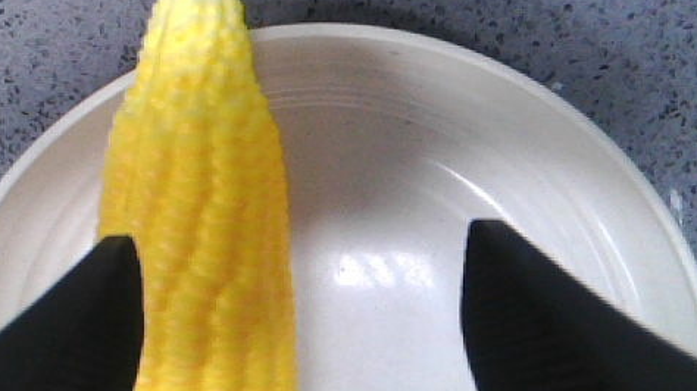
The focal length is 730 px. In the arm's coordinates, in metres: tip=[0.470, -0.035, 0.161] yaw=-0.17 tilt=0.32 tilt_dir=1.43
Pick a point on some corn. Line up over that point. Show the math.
Corn: at (193, 171)
Where the gripper would land: (297, 213)
Offset right in the picture ≈ -0.022 m
Offset up in the picture ≈ 0.011 m
Picture right, in the arm's axes = (cos(yaw), sin(yaw)) = (cos(-0.17), sin(-0.17)) = (0.986, -0.169)
Picture up, in the arm's axes = (-sin(yaw), cos(yaw)) = (0.169, 0.986)
Move = offset right · picture right + offset up · picture up = -0.022 · (0.986, -0.169) + 0.011 · (0.169, 0.986) = (-0.020, 0.015) m
New position = tip + move = (0.470, -0.035) + (-0.020, 0.015) = (0.450, -0.020) m
Distance to move = √((-0.020)² + 0.015²) = 0.025 m
Lined up to begin with (within 0.02 m)? 0.025 ≥ 0.02, so no
